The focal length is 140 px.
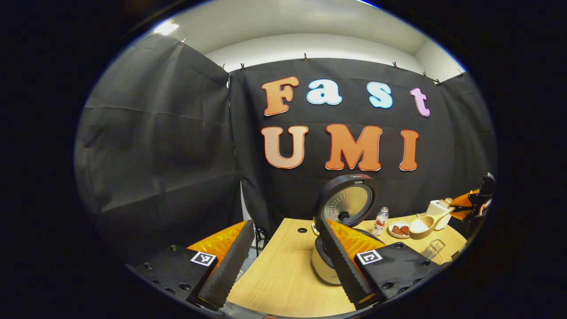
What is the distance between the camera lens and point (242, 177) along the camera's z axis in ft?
3.43

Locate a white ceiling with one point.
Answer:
(301,22)

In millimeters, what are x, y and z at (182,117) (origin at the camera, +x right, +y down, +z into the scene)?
(-534, -264, 572)

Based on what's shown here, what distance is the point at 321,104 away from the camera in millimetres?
829

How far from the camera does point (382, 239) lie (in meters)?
0.49

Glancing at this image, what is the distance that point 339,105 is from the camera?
79.8 centimetres

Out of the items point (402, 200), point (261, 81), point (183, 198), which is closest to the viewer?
point (183, 198)

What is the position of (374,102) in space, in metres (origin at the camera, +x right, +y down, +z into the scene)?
(0.603, -0.442, 0.721)

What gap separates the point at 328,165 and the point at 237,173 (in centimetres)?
64.2

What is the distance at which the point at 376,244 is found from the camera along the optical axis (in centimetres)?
7.3

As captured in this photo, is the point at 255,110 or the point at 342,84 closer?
the point at 342,84

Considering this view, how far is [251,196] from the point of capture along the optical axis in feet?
3.50

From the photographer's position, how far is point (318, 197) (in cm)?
40.7

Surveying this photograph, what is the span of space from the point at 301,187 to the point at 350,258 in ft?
2.86

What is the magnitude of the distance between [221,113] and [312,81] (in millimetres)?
698

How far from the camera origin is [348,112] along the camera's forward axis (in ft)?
2.57

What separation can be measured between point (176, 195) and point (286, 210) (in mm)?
768

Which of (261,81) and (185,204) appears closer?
(185,204)
